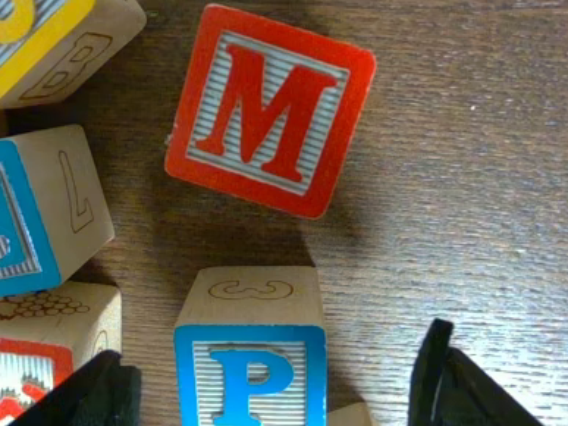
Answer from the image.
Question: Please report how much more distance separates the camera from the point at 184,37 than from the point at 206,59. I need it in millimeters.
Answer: 28

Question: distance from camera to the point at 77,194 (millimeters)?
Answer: 104

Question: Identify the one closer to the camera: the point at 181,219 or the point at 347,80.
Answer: point at 347,80

